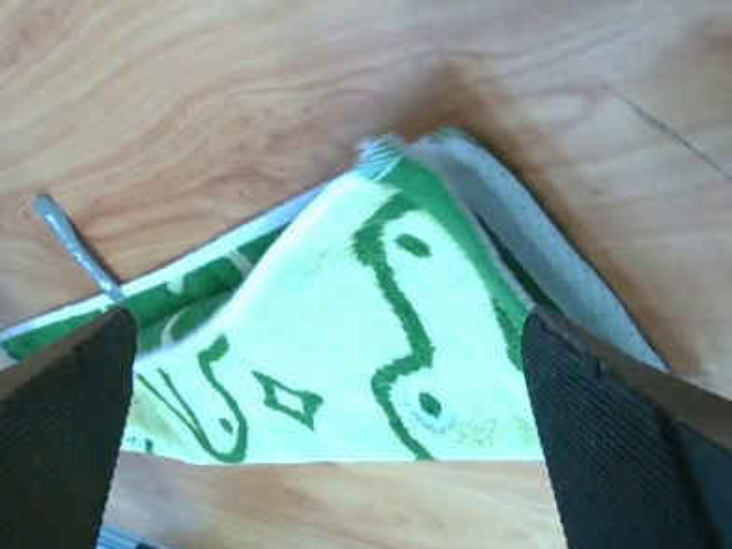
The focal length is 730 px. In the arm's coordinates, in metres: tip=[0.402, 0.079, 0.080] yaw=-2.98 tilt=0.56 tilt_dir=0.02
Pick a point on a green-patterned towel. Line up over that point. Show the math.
Green-patterned towel: at (346, 327)
Spot straight below the gripper: (438, 179)
Gap right in the image ~ -0.028 m
Gap up in the image ~ -0.086 m
Image right, in the arm's axes = (cos(yaw), sin(yaw)) = (cos(-2.98), sin(-2.98)) = (-0.987, -0.161)
Image up, in the arm's axes = (-sin(yaw), cos(yaw)) = (0.161, -0.987)
Move = gap right * image right + gap up * image up = -0.028 * (-0.987, -0.161) + (-0.086) * (0.161, -0.987) = (0.014, 0.089) m
New position = tip + move = (0.402, 0.079) + (0.014, 0.089) = (0.416, 0.168) m
Distance to move = sqrt(0.014**2 + 0.089**2) = 0.090 m
Lined up before moving (within 0.02 m)? 0.090 >= 0.02, so no
